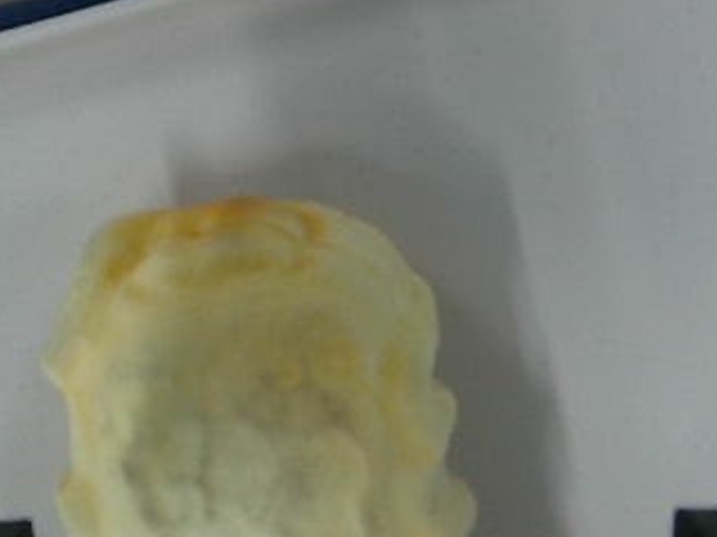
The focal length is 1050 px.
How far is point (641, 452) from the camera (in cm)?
20.7
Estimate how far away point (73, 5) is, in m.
0.201
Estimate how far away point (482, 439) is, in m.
0.207
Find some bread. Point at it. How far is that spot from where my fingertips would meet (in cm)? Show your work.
Where the fingertips would meet: pixel (346, 535), depth ≈ 16.0 cm
Bread: pixel (268, 517), depth ≈ 16.6 cm
Ahead = object depth - fingertip depth = 16.6 - 16.0 = 0.6 cm
Right of the fingertips ≈ -1.2 cm
Down from the fingertips ≈ -0.1 cm
Straight-line distance = √(ahead² + right² + down²) = √(0.6² + (-1.2)² + (-0.1)²) = 1.3 cm
